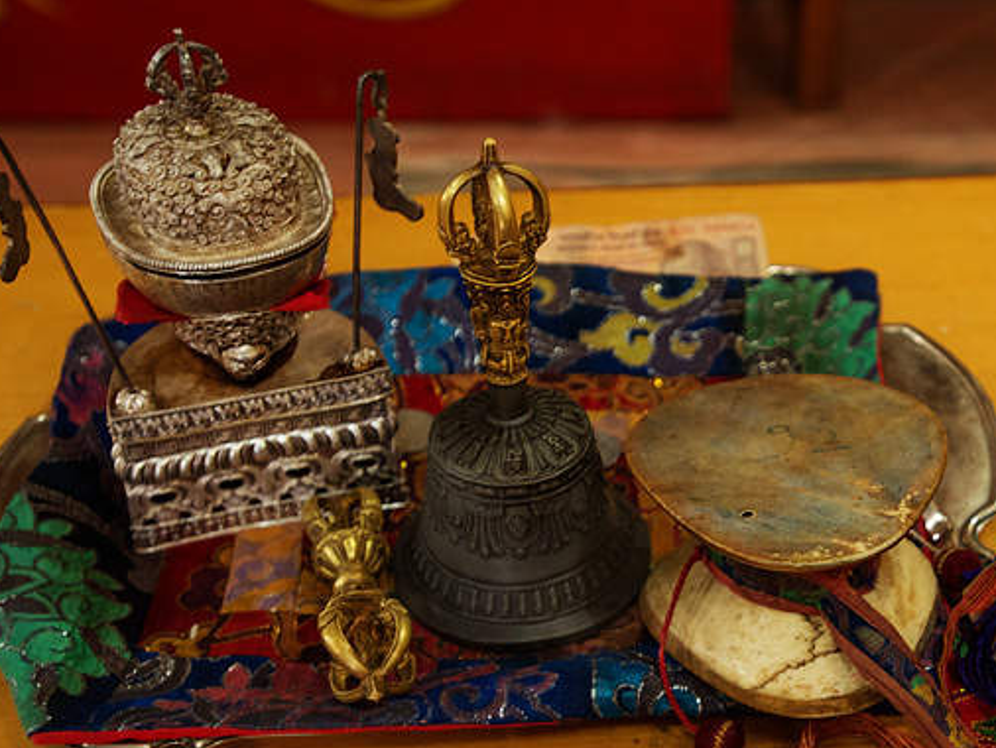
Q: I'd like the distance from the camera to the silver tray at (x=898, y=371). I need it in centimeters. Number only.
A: 81.5
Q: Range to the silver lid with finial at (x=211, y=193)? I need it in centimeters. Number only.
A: 65.7
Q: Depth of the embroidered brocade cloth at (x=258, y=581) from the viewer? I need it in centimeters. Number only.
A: 71.9
